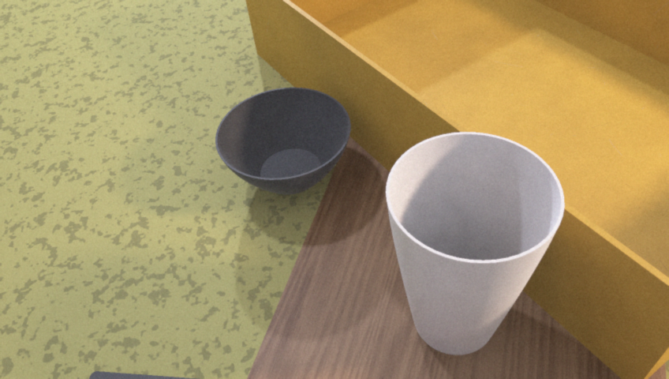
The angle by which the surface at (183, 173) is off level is 0 deg.
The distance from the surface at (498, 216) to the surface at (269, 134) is 19.6 centimetres.
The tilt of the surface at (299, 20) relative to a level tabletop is 90 deg.
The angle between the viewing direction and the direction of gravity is 42 deg.
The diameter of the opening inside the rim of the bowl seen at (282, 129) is 9.0 centimetres.
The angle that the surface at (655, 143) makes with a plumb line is 90 deg.
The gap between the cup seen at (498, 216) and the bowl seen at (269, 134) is 8.3 centimetres.
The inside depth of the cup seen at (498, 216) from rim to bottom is 10.8 centimetres.
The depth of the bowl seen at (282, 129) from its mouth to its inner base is 4.0 centimetres.
